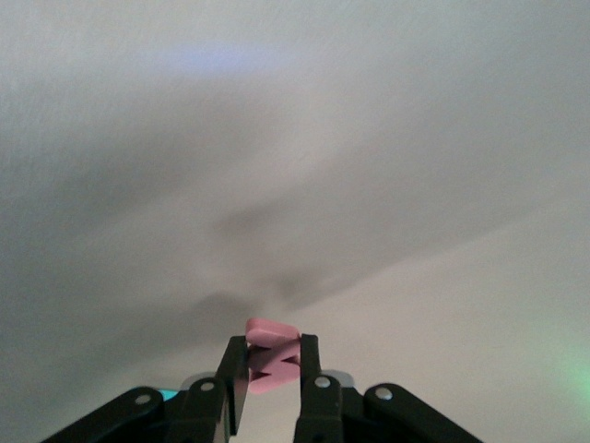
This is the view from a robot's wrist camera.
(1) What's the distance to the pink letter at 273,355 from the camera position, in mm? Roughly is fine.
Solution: Roughly 151 mm.
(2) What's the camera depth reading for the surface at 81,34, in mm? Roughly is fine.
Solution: Roughly 128 mm.
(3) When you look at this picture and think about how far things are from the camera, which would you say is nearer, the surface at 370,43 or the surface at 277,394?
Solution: The surface at 370,43.
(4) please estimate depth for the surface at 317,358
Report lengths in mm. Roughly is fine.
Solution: Roughly 136 mm.
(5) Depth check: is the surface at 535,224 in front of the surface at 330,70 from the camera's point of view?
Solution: No.
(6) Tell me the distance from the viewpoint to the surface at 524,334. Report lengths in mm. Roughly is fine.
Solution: Roughly 259 mm.
